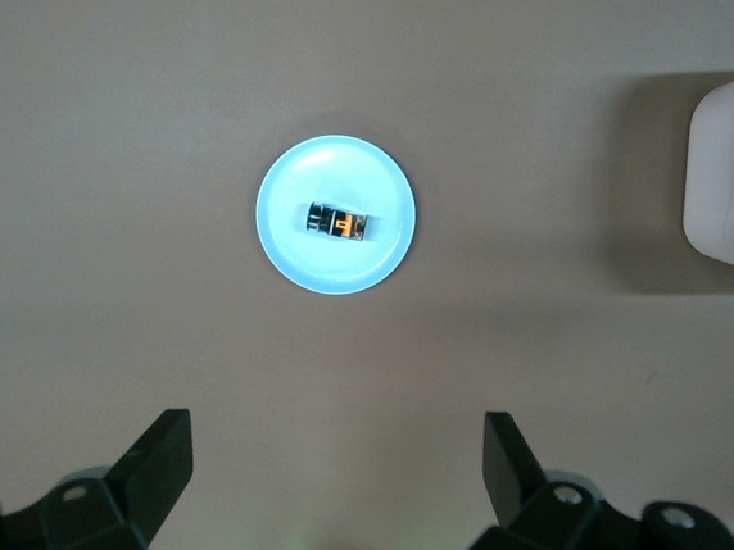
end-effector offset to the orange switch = Left 3 cm, up 6 cm, forward 40 cm
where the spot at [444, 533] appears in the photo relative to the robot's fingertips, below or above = Below
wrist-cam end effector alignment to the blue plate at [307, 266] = Left 6 cm, up 1 cm
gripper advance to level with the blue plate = 44 cm
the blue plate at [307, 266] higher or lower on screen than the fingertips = Higher
